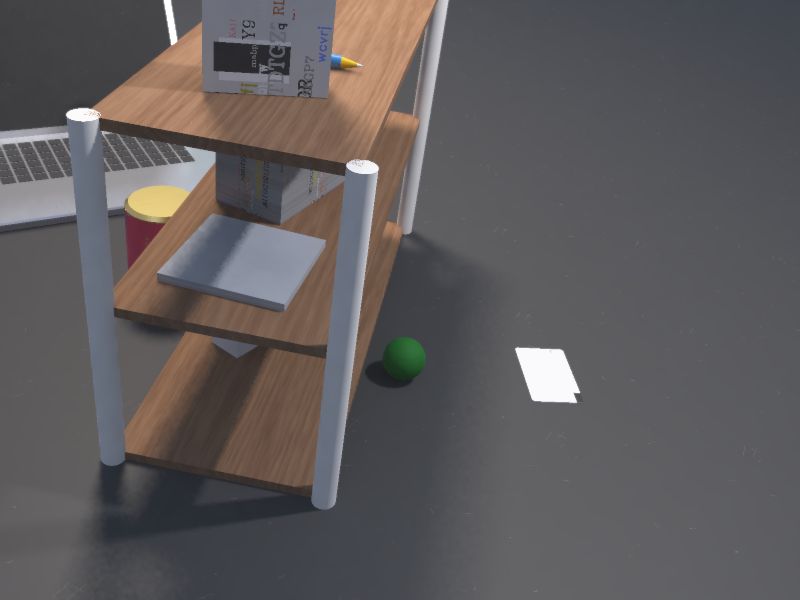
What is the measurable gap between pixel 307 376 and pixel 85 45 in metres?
0.658

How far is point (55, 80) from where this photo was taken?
114.5 cm

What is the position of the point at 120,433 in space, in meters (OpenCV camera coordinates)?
(-0.229, 0.109, 0.679)

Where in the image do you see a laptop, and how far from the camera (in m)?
(64,77), 1.151 m

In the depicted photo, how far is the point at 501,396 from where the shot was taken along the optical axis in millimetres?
833

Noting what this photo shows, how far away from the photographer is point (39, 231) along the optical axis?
968 mm

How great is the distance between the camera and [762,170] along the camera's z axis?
1.414 metres

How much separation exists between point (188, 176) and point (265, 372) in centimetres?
40.8

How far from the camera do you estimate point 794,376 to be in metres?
0.929

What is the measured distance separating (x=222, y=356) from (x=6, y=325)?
0.715 ft

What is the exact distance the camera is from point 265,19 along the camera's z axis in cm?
56.3

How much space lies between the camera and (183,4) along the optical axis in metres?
1.745

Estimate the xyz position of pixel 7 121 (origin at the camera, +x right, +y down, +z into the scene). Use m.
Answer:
(-0.529, -0.241, 1.120)

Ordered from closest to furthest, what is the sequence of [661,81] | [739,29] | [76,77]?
[76,77], [661,81], [739,29]

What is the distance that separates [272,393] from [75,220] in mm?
388

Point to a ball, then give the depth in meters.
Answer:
(404, 358), 0.807 meters

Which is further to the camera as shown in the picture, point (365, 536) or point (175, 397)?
point (175, 397)

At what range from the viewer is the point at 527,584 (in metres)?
0.650
